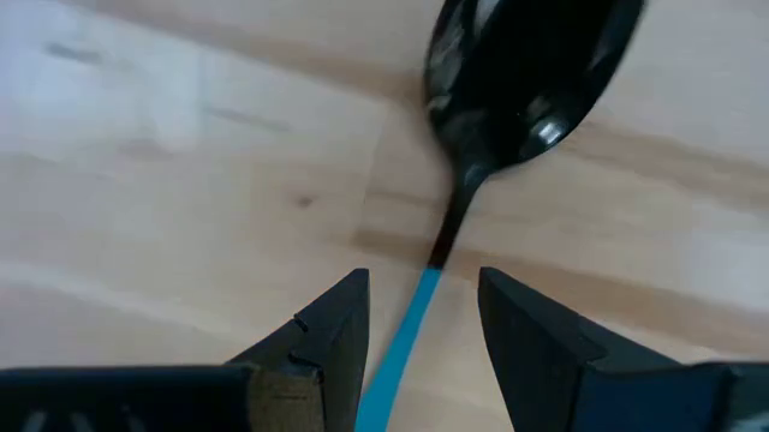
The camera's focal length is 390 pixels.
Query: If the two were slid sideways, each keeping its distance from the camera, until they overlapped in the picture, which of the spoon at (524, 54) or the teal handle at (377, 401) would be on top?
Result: The spoon.
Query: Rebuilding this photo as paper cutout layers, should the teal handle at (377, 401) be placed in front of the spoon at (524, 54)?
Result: No.
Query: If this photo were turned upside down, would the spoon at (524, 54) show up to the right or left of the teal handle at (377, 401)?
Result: Left.
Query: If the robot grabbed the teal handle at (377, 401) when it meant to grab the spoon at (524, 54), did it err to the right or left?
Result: Left.
